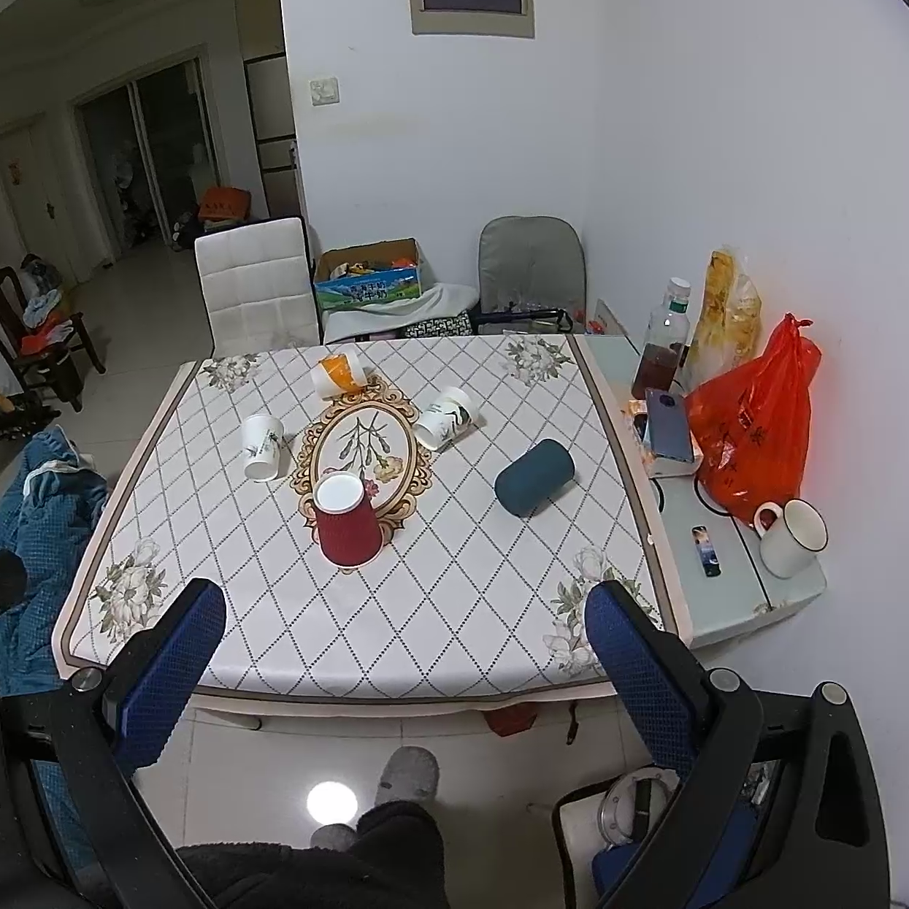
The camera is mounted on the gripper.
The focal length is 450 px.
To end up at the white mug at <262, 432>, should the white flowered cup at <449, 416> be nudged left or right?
Left

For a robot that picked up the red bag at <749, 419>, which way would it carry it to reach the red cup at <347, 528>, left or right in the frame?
Left

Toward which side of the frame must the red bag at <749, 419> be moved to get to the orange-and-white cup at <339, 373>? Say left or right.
Left

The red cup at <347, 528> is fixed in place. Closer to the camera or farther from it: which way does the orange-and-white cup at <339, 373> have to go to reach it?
Closer

